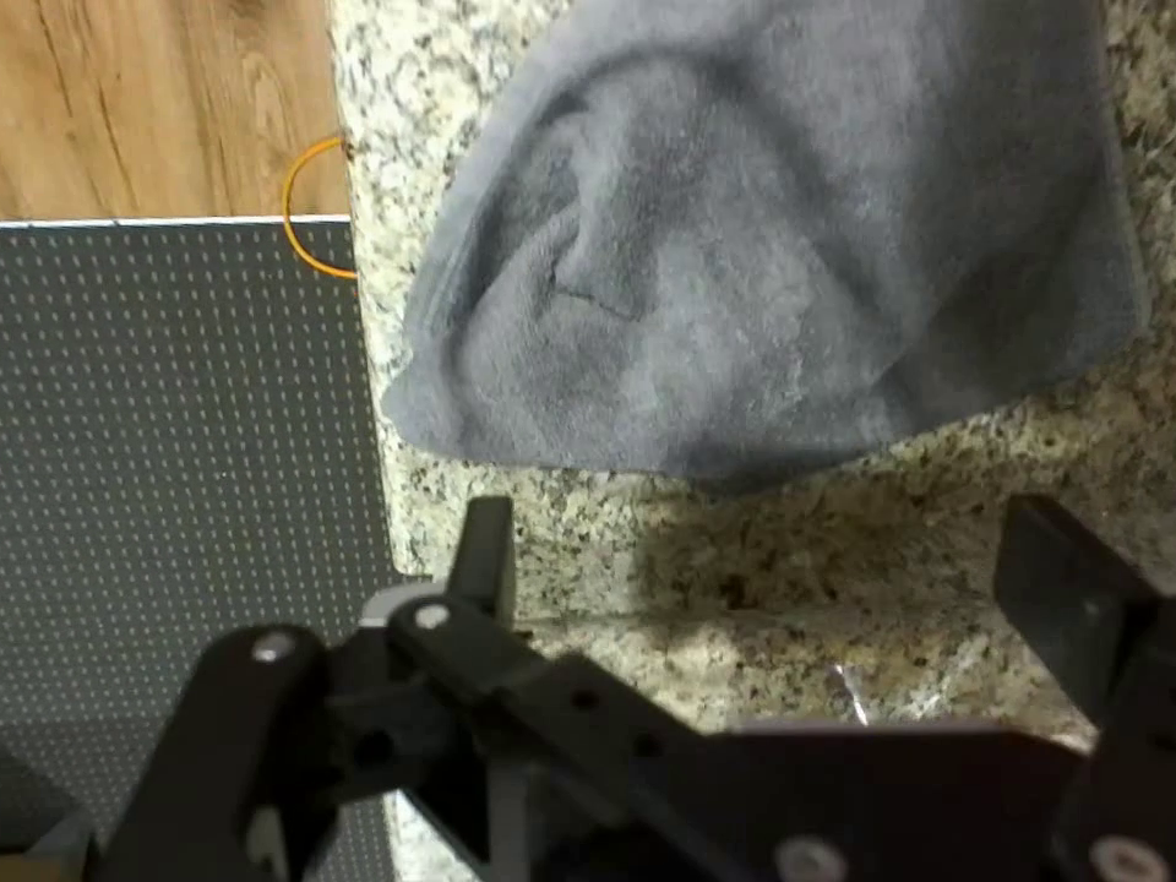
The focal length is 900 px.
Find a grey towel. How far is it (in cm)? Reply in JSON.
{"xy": [782, 252], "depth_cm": 46.8}
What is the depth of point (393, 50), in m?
0.41
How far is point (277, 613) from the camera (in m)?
1.57
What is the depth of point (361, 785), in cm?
11.4
